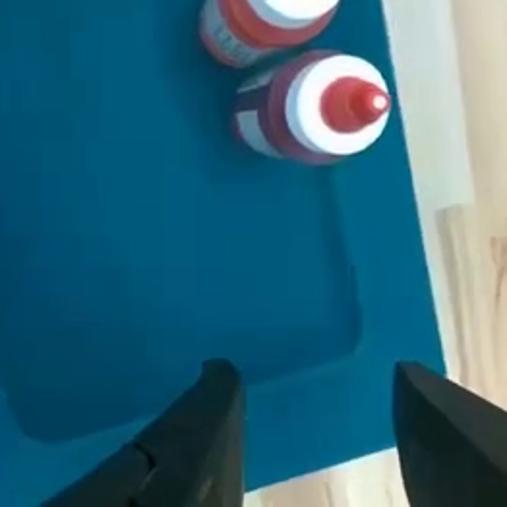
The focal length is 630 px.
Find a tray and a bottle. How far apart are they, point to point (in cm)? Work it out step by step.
Tray: at (84, 250), depth ~ 27.1 cm
Bottle: at (310, 115), depth ~ 17.7 cm
Offset across the image ~ 9.6 cm
Depth offset = 27.1 - 17.7 = 9.4 cm
Straight-line distance = sqrt(offset across the image**2 + depth offset**2) = sqrt(9.6**2 + 9.4**2) = 13.4 cm
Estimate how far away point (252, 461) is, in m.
0.24
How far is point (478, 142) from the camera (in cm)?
29.3
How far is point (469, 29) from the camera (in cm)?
28.1
